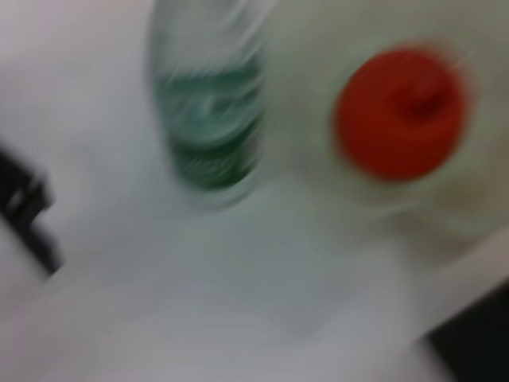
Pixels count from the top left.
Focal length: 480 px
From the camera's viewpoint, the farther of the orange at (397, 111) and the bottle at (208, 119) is the orange.
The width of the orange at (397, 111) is 80 mm.
